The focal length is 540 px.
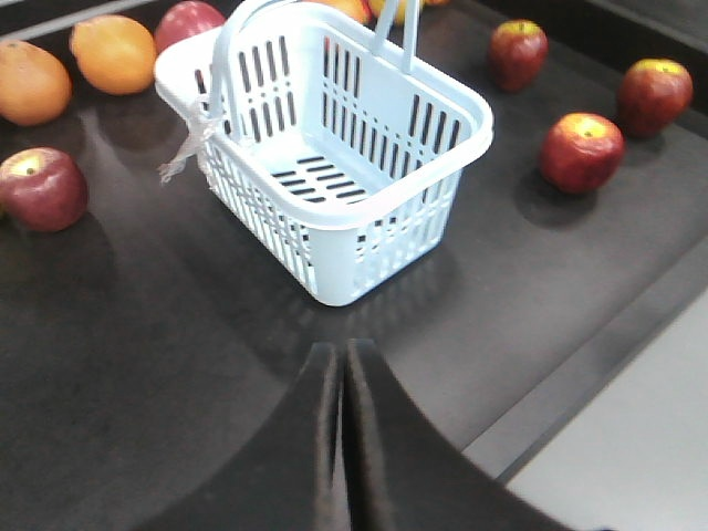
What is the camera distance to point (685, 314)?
0.47 meters

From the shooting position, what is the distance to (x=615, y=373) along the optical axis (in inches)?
16.93

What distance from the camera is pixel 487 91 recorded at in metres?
0.71

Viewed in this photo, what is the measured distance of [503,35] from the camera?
663mm

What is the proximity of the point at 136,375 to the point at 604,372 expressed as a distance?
0.37m

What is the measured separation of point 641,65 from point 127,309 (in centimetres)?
60.2

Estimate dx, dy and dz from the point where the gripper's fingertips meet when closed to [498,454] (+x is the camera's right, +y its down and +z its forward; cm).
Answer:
(11.2, 11.3, 26.3)

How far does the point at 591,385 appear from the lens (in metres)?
0.41

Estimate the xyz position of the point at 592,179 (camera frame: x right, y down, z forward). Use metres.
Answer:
(0.257, -0.071, 0.551)

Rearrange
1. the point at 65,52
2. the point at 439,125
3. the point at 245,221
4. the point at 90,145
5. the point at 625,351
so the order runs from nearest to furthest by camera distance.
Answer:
the point at 625,351 → the point at 439,125 → the point at 245,221 → the point at 90,145 → the point at 65,52

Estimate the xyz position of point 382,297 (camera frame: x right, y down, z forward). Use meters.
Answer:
(0.040, 0.044, 0.499)

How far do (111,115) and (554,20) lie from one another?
2.056 feet

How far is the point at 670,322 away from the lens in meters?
0.46

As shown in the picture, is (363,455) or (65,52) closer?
(363,455)

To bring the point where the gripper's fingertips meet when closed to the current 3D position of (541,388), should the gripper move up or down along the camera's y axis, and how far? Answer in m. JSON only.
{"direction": "down", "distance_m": 0.071}

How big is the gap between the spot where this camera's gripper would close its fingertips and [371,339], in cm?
35.5

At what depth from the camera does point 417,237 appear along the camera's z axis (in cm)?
48.6

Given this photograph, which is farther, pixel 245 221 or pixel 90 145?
pixel 90 145

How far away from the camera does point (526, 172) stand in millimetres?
609

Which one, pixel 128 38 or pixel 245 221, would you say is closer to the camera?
pixel 245 221

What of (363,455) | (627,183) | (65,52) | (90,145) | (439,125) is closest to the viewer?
(363,455)

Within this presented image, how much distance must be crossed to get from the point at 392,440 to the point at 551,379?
0.36 m

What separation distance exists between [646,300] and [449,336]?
168 mm

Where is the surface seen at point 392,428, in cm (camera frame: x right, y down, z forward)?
(0.8, 2.6, 8.0)

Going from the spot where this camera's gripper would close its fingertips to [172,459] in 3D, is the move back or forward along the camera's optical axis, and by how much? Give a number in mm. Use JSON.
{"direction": "forward", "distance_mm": 286}

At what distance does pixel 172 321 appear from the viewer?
1.593 ft

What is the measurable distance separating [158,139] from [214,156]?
19.0cm
